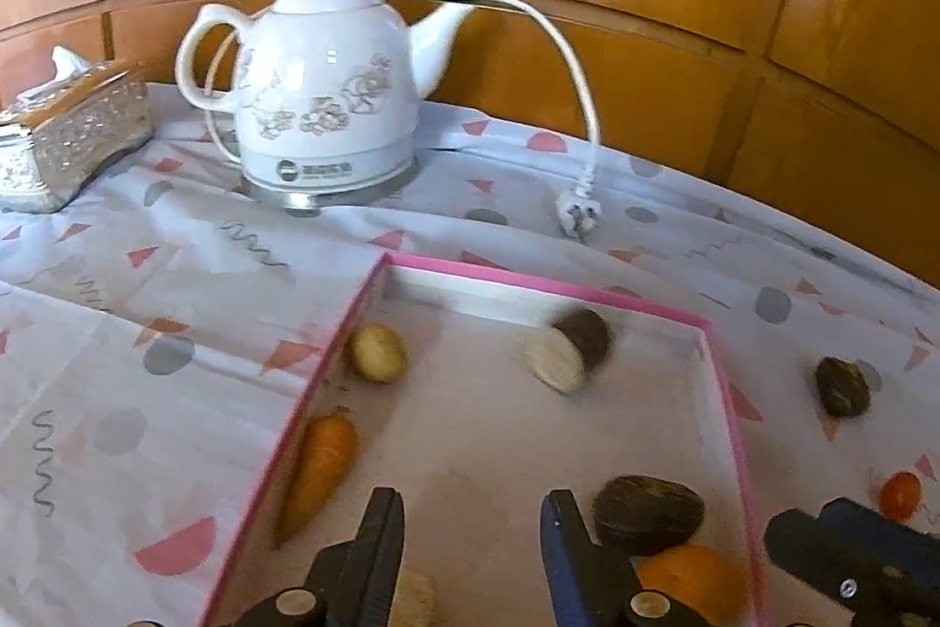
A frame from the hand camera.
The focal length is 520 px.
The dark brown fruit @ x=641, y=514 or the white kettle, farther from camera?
The white kettle
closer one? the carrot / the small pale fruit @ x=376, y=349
The carrot
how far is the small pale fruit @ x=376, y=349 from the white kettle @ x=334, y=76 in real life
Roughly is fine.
Approx. 20 cm
